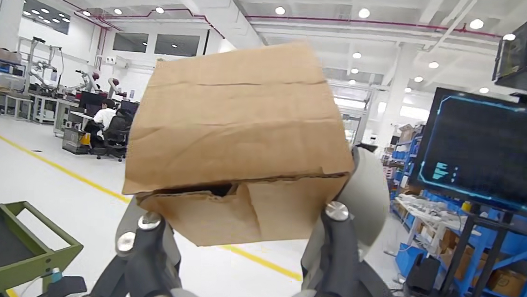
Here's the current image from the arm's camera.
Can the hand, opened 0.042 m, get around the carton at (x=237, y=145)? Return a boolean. false
